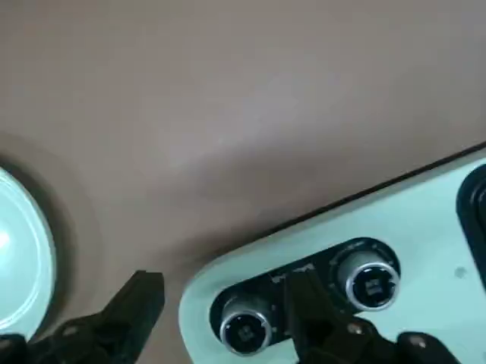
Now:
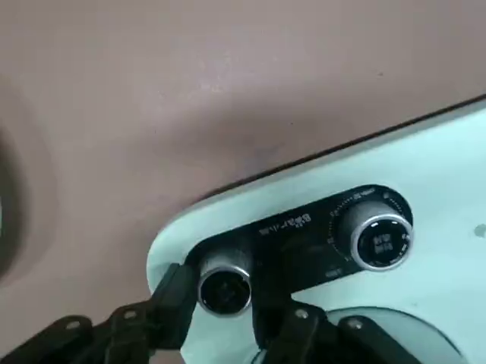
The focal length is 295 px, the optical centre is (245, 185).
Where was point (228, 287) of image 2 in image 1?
[248, 329]
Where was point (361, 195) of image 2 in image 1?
[353, 246]
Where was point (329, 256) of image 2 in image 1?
[333, 299]
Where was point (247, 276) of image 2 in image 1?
[263, 319]
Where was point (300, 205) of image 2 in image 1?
[304, 256]
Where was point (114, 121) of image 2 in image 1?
[148, 189]
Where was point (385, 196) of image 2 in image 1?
[373, 247]
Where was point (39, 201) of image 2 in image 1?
[84, 258]
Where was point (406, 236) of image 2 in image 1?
[392, 281]
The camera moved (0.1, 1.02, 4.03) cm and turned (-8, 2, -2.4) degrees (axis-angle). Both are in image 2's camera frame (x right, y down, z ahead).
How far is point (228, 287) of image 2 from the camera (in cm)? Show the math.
Match in image 1: (248, 329)
Lens distortion: small
Corrected for the turn = (248, 329) rotated by (8, -2, 2.4) degrees = (233, 281)
Shift in y = 281 - 287 = -6 px, too small to triangulate
Estimated depth ~ 15.3 cm
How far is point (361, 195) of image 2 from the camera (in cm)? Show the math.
Match in image 1: (353, 246)
Lens distortion: small
Corrected for the turn = (353, 246) rotated by (8, -2, 2.4) degrees = (338, 208)
Shift in x = 338 - 361 = -23 px
Pixels from centre = 338 - 245 = 93 px
Depth = (focal length * move right - pixels from centre * move ahead) / shift = (295 * 0.1 - 93 * 4.03) / (-23) = (29.5 - 374.79) / (-23) = -345.29 / (-23) = 15.0 cm
